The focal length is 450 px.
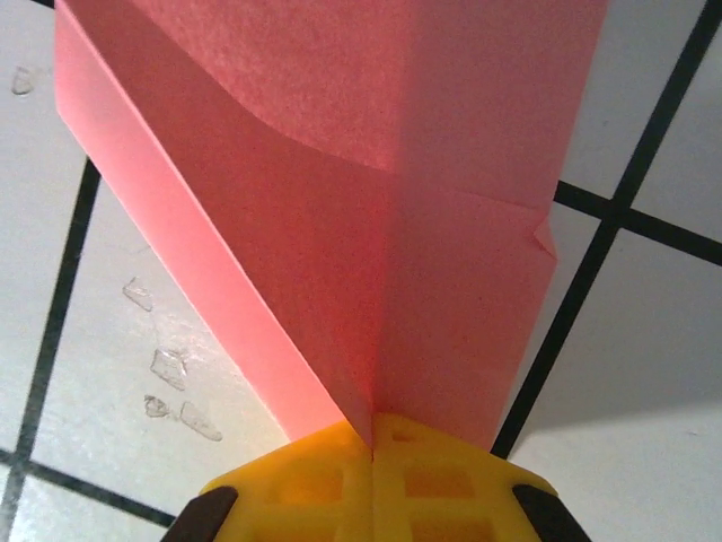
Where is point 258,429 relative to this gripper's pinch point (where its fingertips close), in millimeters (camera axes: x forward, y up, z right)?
(5, 1, -24)

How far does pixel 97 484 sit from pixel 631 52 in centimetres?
14.4

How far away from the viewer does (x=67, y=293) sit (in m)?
0.095

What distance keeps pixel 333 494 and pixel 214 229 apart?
0.052 m

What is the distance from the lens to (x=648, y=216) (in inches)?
3.31

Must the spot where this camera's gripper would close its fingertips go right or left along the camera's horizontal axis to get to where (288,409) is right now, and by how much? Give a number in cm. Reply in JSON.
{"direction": "left", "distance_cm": 1.7}

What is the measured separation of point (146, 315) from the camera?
95 millimetres

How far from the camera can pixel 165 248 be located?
0.298ft

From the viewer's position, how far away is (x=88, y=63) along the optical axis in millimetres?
83

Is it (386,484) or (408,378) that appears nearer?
(386,484)

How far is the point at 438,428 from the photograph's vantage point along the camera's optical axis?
0.294 feet

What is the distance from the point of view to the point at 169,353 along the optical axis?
0.096 m

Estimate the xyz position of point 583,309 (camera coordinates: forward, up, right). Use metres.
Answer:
(0.088, -0.007, 0.044)

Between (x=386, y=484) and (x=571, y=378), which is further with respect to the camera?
(x=571, y=378)

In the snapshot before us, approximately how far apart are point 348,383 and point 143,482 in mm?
56

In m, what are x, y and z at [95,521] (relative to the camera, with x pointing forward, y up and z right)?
(0.105, -0.058, -0.063)

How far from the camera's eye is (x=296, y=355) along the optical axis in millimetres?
89

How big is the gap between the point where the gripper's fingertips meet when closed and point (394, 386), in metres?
0.014

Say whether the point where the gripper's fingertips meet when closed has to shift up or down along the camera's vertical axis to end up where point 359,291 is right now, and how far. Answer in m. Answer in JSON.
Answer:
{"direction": "up", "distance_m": 0.031}

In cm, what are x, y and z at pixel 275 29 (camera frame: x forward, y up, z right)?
(8.0, 4.4, -1.5)

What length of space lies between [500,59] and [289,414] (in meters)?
0.081

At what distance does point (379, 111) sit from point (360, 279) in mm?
31

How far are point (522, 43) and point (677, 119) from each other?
0.105 feet

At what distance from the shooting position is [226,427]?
0.098 meters
